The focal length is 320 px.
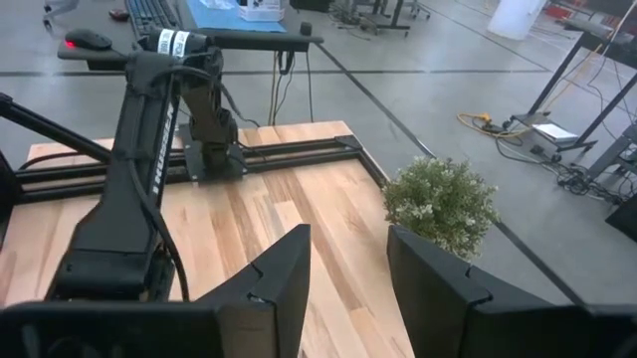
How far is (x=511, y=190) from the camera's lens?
237.3 centimetres

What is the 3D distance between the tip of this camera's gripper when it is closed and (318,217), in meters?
0.58

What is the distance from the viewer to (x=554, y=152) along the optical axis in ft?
9.15

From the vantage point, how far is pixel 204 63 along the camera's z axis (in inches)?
14.14

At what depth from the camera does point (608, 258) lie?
79.29 inches

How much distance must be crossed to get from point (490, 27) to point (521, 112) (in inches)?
95.56

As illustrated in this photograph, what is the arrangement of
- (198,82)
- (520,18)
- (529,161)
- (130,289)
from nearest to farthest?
(130,289)
(198,82)
(529,161)
(520,18)

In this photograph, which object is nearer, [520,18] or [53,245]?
[53,245]

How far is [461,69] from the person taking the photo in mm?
3996

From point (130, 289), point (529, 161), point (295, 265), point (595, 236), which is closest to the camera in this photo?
point (295, 265)

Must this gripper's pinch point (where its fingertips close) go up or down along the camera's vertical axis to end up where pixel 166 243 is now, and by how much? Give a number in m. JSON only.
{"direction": "down", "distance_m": 0.037}

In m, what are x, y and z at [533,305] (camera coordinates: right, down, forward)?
(0.039, 0.022, 0.057)

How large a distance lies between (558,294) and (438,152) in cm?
122.5

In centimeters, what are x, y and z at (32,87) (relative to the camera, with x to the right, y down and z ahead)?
(-205.4, -67.2, 228.0)

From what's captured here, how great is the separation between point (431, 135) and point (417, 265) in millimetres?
2831

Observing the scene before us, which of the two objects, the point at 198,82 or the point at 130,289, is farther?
the point at 198,82

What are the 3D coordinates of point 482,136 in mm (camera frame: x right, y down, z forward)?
(1471, -399, 2897)

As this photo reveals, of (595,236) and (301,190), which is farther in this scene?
(595,236)

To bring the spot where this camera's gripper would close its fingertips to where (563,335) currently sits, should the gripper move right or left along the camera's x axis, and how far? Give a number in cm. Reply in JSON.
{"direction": "right", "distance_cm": 2.0}

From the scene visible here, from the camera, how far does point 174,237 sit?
588 millimetres

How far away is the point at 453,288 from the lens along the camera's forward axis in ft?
0.21

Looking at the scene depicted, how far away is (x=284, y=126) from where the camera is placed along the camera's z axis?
919 millimetres

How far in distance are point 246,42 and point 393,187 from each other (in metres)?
0.76

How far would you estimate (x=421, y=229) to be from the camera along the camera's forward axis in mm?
526

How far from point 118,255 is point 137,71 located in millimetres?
165

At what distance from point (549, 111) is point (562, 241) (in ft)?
5.55

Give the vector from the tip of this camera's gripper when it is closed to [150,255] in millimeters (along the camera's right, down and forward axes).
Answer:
(-148, 42, 152)
